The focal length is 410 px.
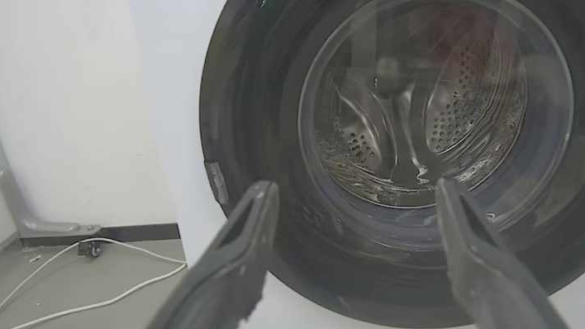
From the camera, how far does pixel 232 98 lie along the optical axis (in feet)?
1.375

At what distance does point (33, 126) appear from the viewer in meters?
1.125

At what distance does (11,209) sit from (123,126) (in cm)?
40.4

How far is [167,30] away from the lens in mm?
427

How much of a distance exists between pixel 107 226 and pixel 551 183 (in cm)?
114.5

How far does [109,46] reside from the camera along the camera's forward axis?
101.9cm

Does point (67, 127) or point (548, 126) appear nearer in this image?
point (548, 126)

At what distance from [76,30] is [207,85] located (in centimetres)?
75.7

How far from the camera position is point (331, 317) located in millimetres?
545

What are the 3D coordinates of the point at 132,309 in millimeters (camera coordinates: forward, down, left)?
(969, 322, 349)

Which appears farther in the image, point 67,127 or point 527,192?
point 67,127

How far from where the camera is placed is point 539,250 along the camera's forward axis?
0.435 metres

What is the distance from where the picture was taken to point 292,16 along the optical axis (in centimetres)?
38.9

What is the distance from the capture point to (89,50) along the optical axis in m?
1.028

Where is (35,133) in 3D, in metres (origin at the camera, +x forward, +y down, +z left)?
(1.132, -0.078, 0.636)

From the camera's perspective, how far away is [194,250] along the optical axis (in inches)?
20.43

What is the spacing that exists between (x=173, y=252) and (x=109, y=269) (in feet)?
0.505

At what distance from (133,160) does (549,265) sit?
100.3 cm

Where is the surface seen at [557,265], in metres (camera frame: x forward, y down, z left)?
(0.430, 0.119, -0.308)

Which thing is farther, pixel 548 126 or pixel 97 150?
pixel 97 150

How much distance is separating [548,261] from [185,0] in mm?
483
